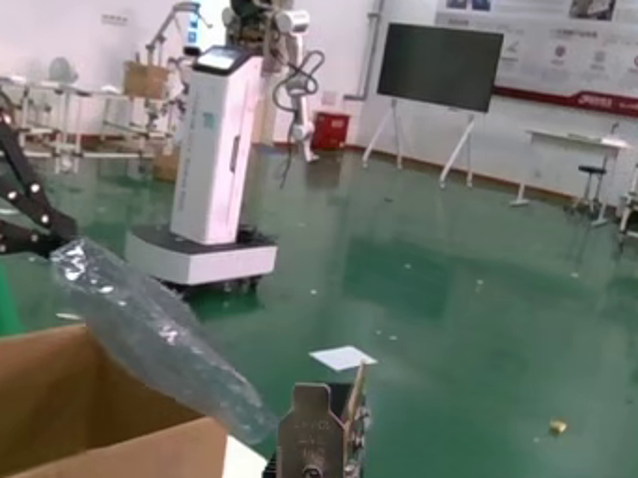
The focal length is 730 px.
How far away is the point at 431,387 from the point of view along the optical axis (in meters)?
2.963

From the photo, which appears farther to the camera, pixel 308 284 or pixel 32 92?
pixel 32 92

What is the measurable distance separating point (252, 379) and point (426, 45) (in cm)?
552.7

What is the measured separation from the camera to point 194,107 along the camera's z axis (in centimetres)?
346.8

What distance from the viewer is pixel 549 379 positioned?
10.706ft

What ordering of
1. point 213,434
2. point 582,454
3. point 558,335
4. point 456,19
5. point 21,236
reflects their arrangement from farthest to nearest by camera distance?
point 456,19 > point 558,335 > point 582,454 > point 213,434 > point 21,236

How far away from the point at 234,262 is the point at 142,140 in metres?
3.313

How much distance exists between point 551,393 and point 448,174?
16.493 ft

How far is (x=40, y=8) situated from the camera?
622.3 cm

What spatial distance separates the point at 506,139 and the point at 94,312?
744.3 centimetres

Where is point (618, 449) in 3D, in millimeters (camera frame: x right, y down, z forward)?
(1086, 766, 2726)

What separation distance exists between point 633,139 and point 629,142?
0.051 metres

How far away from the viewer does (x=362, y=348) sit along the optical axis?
3.253 metres

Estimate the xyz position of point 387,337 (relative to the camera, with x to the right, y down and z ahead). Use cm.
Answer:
(31.0, 45.6, 343.2)

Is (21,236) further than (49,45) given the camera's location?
No

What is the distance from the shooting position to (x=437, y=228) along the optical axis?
224.91 inches

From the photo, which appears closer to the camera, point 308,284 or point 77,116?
point 308,284

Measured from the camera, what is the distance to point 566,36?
7.265m

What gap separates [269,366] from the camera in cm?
291.0

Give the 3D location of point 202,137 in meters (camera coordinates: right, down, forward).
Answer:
(-0.558, -0.483, 3.453)

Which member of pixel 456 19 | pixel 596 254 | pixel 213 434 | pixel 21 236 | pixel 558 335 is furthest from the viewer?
pixel 456 19

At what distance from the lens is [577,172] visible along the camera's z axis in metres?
7.155

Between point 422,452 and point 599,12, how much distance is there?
5.929m
